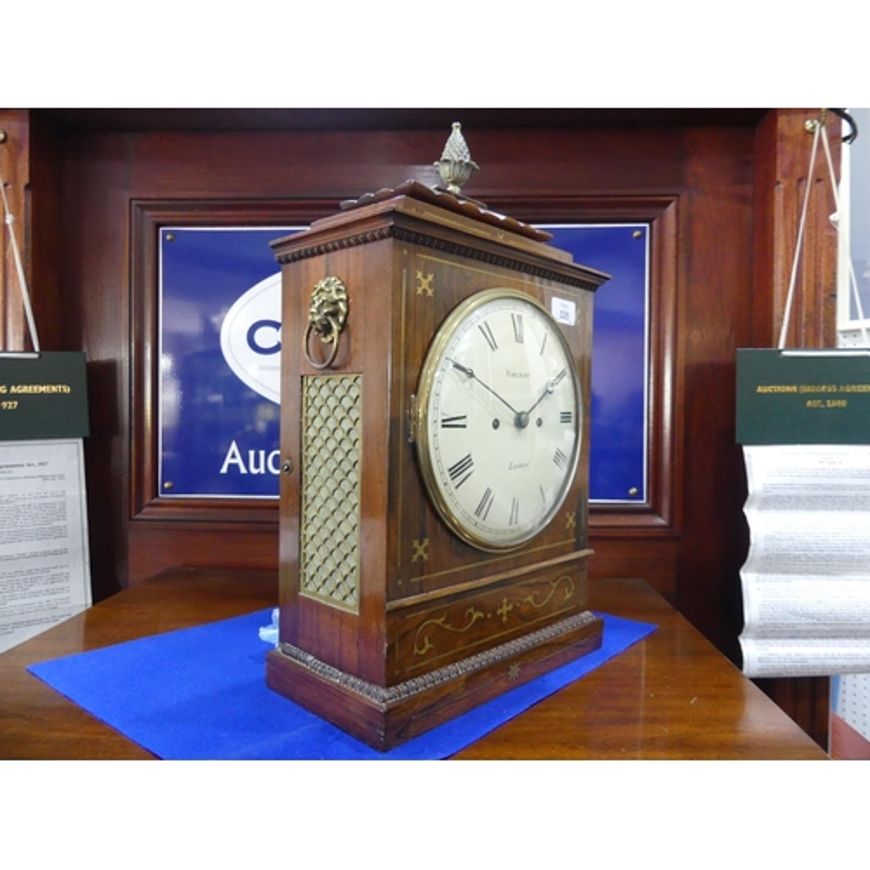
The wooden clock case seen at (371, 500) lies at roughly 22 inches from the camera.
Weighing the clock dial seen at (498, 418) against the spot at (507, 129) for camera distance, the nearer is the clock dial seen at (498, 418).
Between the spot at (301, 566) and the spot at (714, 510), the nearer to the camera turns out to be the spot at (301, 566).
For the spot at (561, 361) versus the dark wood frame seen at (308, 213), closer to the camera is the spot at (561, 361).
The vector from the wooden clock case seen at (371, 500) to the clock dial seen at (498, 418) has a length of 5 inches.
The estimated distance from the spot at (507, 129) to the framed notice board seen at (249, 359) is 17 inches.
The distance between the lens and the framed notice board is 39 inches.
The 3D distance between the spot at (301, 566) and the dark wood frame seen at (308, 213) comes to 21 inches.
